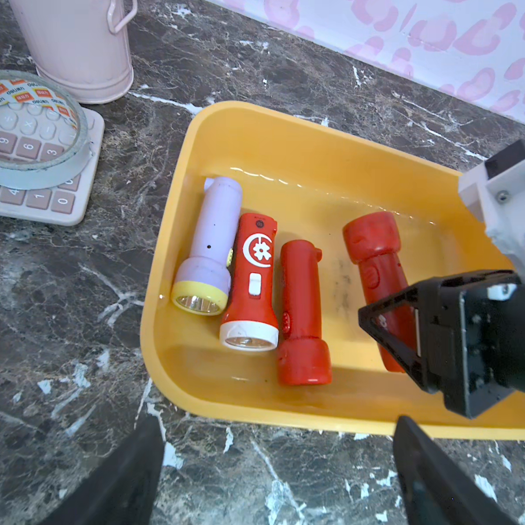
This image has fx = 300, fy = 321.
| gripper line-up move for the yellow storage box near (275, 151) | left: 0.1 inches, then up: 1.8 inches |
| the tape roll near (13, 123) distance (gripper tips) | 12.7 inches |
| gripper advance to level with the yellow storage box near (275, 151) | 10.4 inches |
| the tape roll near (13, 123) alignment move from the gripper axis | left: 9.0 inches, then up: 2.9 inches |
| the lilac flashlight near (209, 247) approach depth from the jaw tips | 6.5 inches |
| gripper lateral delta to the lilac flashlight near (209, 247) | left: 2.2 inches |
